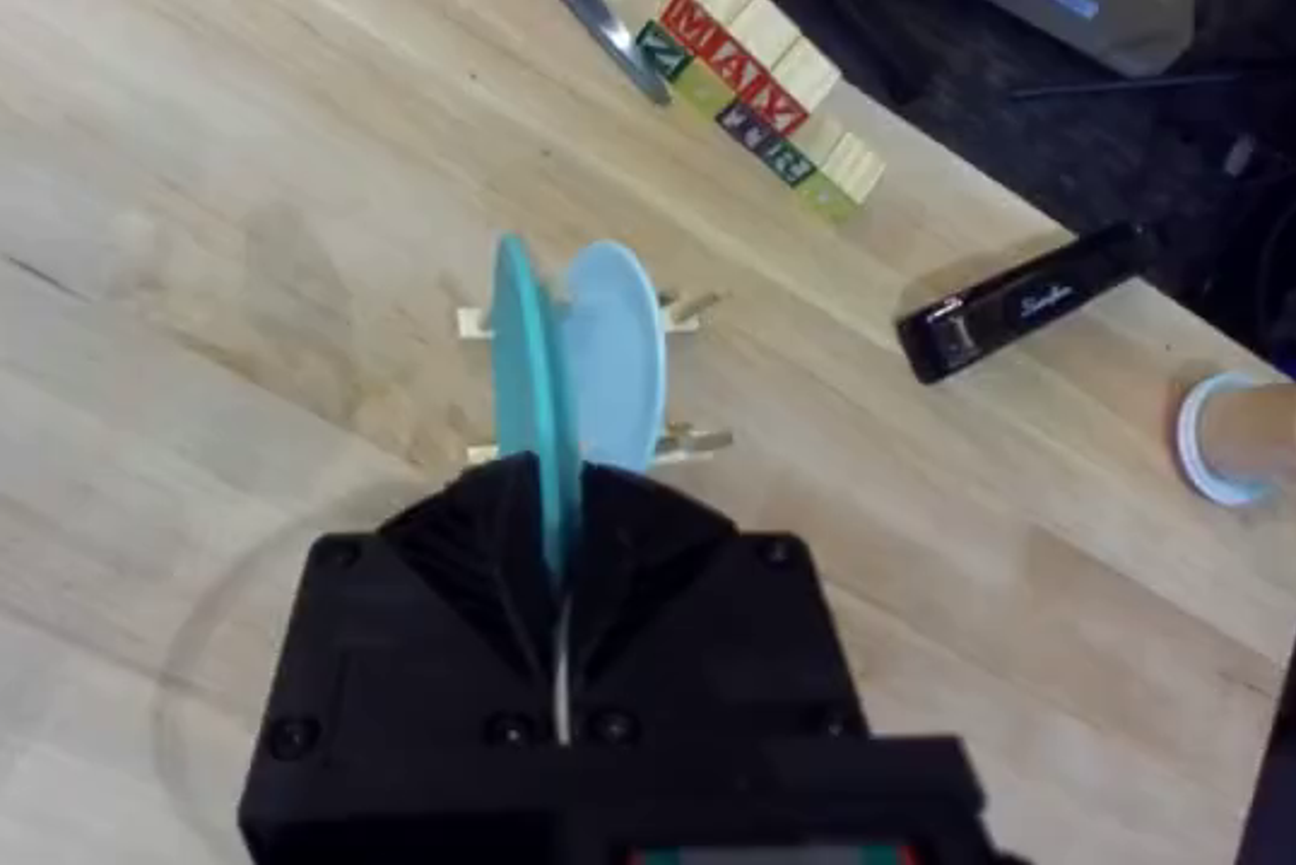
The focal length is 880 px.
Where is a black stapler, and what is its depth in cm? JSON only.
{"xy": [1005, 304], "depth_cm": 45.4}
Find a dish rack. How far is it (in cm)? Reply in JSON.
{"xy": [685, 442], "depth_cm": 43.7}
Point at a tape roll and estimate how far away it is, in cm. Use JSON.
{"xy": [1239, 442], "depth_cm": 51.8}
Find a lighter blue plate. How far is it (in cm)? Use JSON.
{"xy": [615, 355], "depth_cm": 36.4}
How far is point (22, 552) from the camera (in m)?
0.38
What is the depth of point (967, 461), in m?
0.51
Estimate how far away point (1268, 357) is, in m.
1.60
